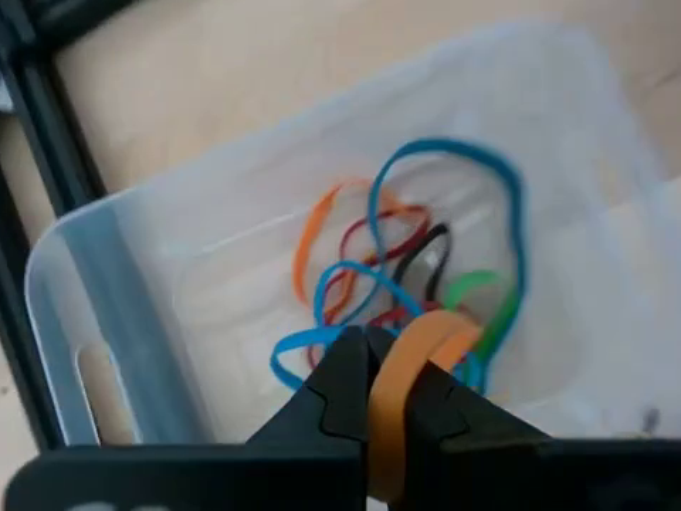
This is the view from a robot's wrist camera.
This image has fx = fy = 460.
From where the picture was taken, point x=522, y=24 is about 22.2 cm away.
Of the pair point x=617, y=322 and point x=84, y=128, the one farther out is point x=84, y=128.
A string stretched from point x=497, y=166 to point x=341, y=117 would measure 7.9 cm.
The camera is separated from the bin @ x=145, y=320 by 23.1 cm.
The distance from the camera to point x=582, y=139 is 21.4 cm.
The distance between the lens and point x=497, y=166 is 21.8 cm.
The z-distance from the camera to point x=23, y=56 is 23.6 cm.
